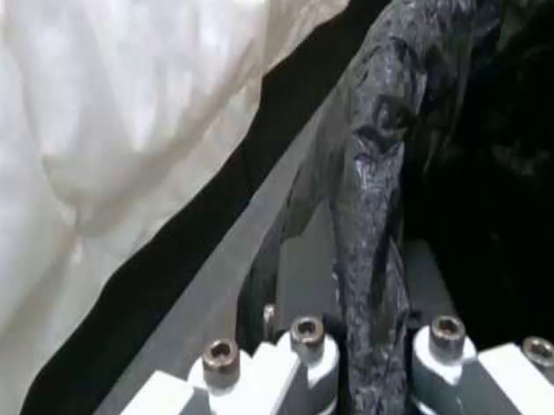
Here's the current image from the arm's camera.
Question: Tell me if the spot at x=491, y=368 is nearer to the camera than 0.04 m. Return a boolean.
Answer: false

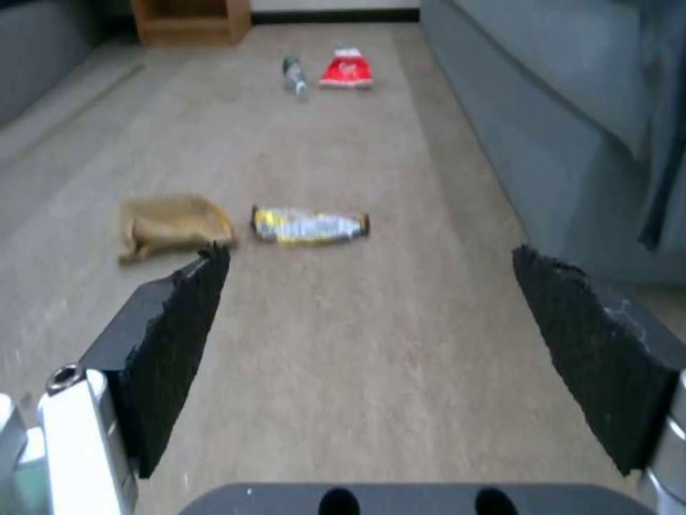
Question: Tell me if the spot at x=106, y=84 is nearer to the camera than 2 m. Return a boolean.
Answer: true

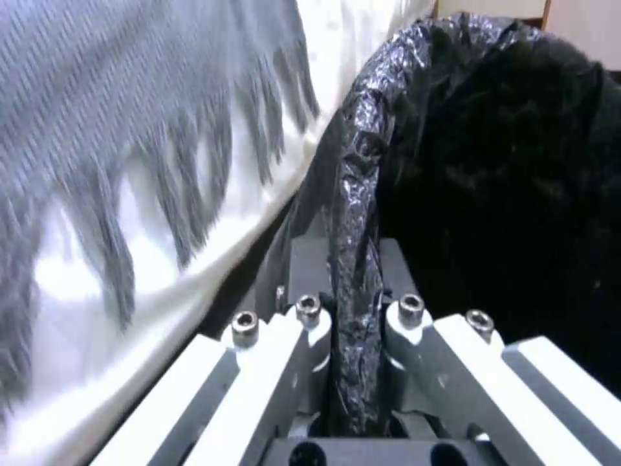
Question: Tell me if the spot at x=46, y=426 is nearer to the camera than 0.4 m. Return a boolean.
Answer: true

